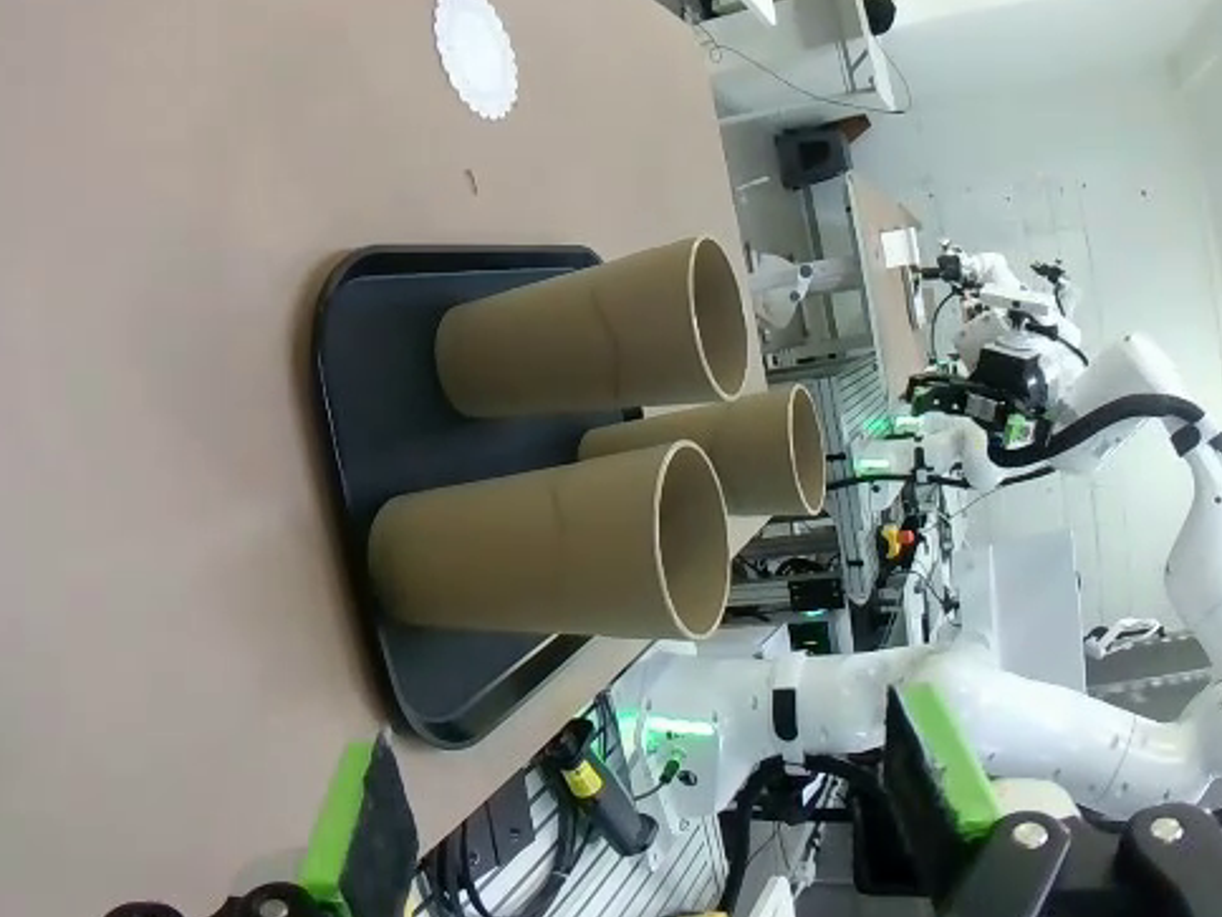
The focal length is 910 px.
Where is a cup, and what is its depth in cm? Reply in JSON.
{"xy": [607, 544], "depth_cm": 36.2}
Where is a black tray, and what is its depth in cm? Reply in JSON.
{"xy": [395, 433], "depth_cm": 45.8}
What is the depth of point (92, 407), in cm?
29.3
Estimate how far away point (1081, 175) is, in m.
3.51
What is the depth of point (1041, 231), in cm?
358.8
